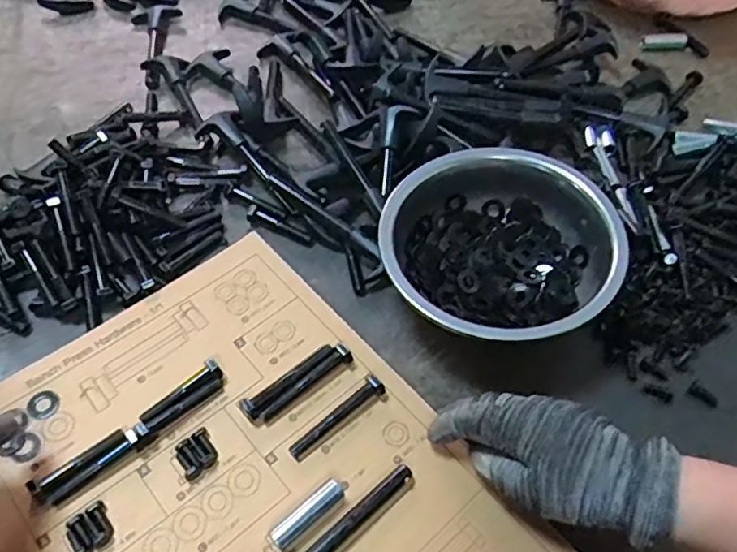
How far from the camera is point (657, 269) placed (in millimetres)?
503

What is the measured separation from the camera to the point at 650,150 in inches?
23.33

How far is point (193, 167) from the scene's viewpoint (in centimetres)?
56.8

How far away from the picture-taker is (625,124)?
0.598 meters

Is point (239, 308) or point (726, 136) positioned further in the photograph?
point (726, 136)

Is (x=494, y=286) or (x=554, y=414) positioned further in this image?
(x=494, y=286)

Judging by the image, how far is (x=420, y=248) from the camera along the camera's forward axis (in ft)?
1.655

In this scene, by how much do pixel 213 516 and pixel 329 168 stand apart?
11.89 inches

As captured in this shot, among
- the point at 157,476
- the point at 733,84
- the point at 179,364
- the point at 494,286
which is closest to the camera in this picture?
the point at 157,476

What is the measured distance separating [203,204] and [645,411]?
39.1cm

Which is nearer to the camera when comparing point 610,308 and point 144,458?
point 144,458

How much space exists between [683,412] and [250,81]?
1.676ft

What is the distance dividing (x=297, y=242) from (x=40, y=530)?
0.909 feet

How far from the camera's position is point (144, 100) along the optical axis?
0.635m

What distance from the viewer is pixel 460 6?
2.497 ft

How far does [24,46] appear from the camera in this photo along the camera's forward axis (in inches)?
26.99

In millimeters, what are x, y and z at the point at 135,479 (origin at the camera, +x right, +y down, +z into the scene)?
(-148, 129, 386)

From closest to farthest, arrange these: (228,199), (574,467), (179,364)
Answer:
(574,467) → (179,364) → (228,199)

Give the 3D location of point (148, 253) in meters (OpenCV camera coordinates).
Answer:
(-0.179, -0.018, 0.496)

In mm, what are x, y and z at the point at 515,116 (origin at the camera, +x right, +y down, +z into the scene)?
(139, -152, 578)

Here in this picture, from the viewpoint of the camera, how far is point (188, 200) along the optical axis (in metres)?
0.550

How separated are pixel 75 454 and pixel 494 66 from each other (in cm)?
51.5

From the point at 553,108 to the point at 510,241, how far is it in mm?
155
